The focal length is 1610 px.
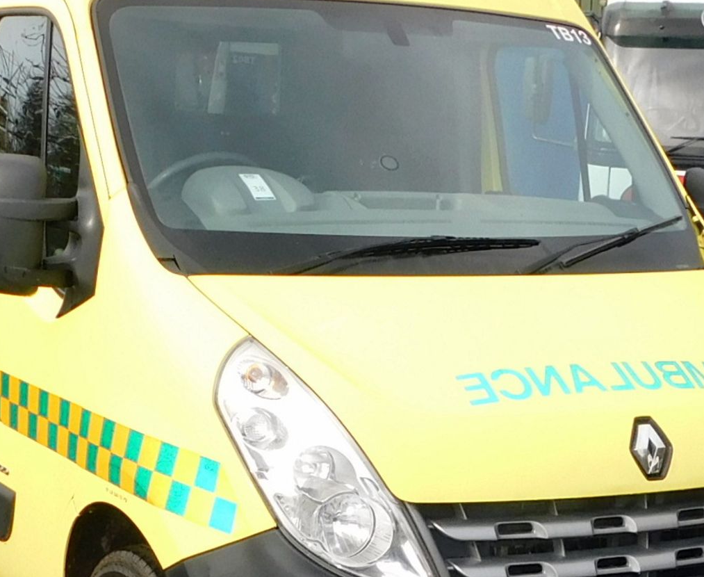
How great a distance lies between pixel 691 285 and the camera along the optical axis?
4203 millimetres

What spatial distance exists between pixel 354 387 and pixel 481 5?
1790 millimetres

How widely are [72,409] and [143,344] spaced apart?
38 cm

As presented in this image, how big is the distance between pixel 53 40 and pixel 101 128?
0.43 m

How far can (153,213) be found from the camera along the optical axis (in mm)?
3903

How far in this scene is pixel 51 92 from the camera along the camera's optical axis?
433 centimetres

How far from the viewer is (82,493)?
390 cm

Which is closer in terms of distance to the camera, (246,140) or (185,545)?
(185,545)

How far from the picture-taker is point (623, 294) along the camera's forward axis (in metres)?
4.02

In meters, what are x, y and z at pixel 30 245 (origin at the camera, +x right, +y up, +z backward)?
(-0.78, 0.10, -3.91)

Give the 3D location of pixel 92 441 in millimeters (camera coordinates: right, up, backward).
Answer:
(-630, -370, -3872)

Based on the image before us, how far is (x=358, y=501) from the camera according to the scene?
3342mm

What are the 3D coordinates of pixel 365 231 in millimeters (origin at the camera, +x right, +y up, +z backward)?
(35, 141, -4044)

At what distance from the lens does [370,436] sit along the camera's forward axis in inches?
132

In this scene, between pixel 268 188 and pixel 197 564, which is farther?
pixel 268 188

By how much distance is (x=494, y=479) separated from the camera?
133 inches

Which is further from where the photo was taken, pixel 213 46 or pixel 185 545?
pixel 213 46

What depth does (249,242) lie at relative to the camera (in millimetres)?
3880

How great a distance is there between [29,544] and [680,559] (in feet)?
5.69

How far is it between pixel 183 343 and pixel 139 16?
1115mm

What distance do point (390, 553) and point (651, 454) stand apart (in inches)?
24.8
